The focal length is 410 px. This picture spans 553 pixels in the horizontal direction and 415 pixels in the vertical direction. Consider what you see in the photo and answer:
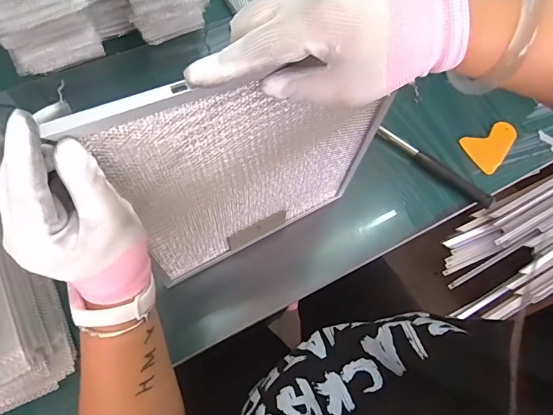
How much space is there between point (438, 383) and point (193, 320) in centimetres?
54.8

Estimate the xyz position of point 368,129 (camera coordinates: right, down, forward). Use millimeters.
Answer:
(98, -82, 432)

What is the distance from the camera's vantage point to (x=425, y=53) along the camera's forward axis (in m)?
0.241

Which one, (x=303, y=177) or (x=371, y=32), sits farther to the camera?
(x=303, y=177)

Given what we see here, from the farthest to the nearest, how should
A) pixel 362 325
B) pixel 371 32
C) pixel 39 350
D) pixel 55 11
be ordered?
pixel 55 11, pixel 39 350, pixel 362 325, pixel 371 32

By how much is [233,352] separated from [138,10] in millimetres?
579

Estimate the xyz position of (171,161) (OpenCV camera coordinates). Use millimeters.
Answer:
(-82, -36, 315)

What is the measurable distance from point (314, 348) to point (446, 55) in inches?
9.90

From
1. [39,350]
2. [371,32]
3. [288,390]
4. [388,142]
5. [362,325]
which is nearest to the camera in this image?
[371,32]

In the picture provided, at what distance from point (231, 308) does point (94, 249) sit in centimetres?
52.0

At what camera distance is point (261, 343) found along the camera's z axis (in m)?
0.761

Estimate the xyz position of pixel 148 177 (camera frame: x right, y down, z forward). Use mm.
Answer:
(-101, -23, 320)

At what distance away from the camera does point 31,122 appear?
0.230 meters

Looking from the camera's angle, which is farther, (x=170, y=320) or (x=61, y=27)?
(x=170, y=320)

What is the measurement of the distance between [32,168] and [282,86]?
0.159 meters

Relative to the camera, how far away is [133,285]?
0.996 ft

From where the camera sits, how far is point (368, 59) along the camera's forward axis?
23.3cm

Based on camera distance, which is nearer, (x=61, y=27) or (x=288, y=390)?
(x=288, y=390)

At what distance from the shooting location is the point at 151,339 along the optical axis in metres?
0.340

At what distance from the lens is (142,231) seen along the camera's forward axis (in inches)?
11.52

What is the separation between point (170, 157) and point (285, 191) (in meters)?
0.215

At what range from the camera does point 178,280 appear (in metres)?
0.542

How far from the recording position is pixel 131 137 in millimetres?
273
